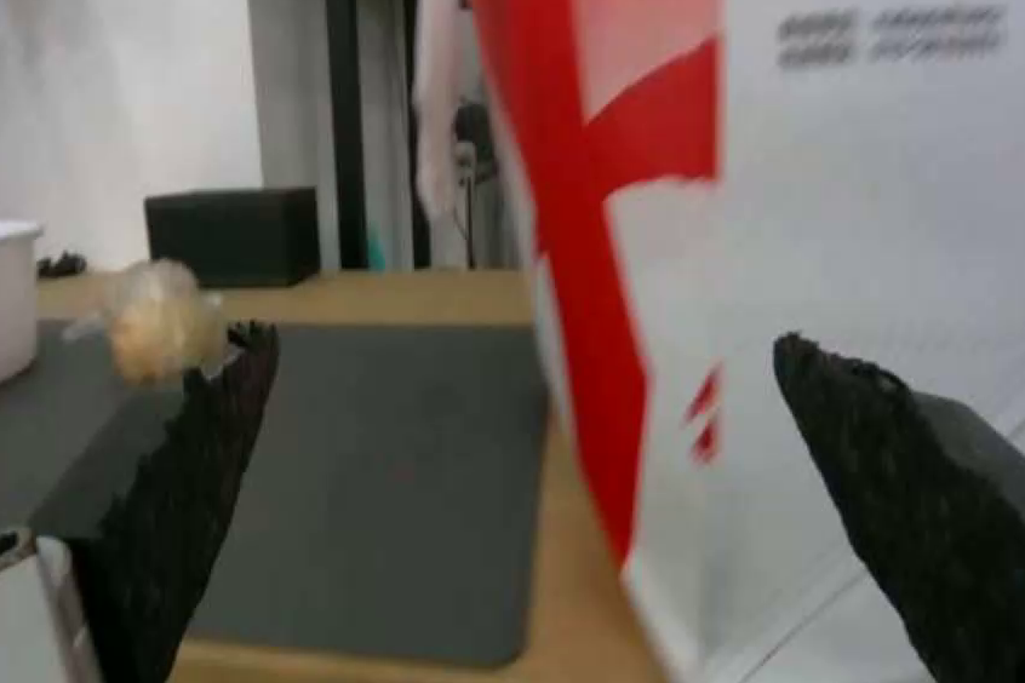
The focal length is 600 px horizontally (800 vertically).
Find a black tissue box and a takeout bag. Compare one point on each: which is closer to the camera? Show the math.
Black tissue box: at (244, 239), depth ≈ 79.9 cm
Takeout bag: at (773, 126), depth ≈ 17.6 cm
Depths: 17.6 < 79.9
Answer: takeout bag
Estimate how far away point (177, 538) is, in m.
0.09
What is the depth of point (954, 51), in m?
0.17
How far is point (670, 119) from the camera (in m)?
0.18
